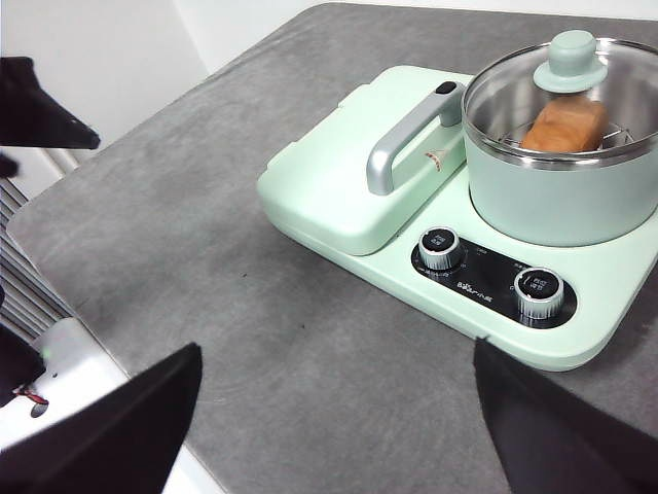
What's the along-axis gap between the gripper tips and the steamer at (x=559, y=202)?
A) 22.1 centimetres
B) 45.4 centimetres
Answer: A)
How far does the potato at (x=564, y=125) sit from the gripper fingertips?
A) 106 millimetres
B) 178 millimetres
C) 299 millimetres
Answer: C)
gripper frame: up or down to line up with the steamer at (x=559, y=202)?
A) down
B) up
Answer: A)
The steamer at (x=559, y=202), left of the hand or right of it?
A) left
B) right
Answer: B)
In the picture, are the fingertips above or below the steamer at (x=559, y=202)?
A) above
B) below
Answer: B)
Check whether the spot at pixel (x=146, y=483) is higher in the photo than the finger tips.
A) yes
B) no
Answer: B)
